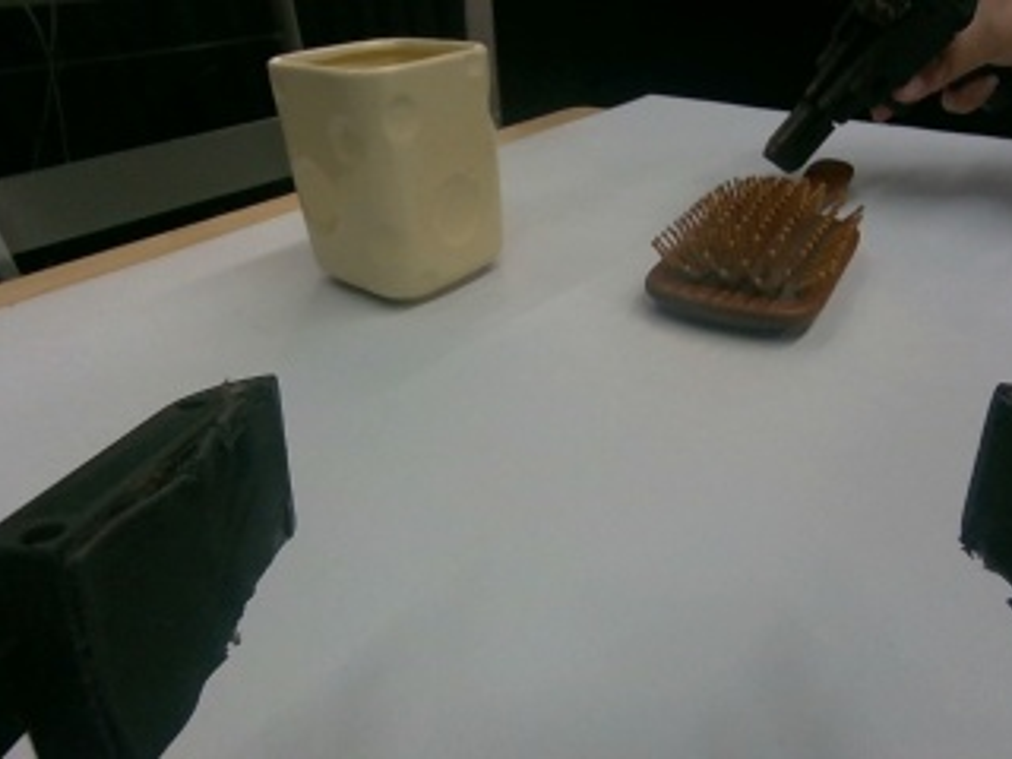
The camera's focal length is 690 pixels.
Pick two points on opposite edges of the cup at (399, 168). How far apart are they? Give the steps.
Actual span: about 9.6 cm
Edges: (295, 178), (493, 159)
Span in the image = sqrt((493 - 295)^2 + (178 - 159)^2) = 199 px
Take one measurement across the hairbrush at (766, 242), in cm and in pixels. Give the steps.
Actual span: about 9.6 cm
Edges: (664, 231), (853, 252)
Span in the image = sqrt((853 - 664)^2 + (252 - 231)^2) = 190 px
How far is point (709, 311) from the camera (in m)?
0.304
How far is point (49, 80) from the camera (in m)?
1.512
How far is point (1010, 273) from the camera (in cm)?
35.2
